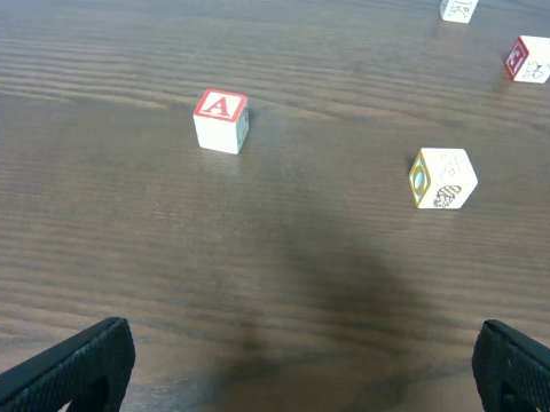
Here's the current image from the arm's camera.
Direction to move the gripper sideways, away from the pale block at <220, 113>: right.
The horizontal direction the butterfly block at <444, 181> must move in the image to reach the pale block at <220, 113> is left.
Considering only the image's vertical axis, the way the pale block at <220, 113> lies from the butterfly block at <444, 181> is up.
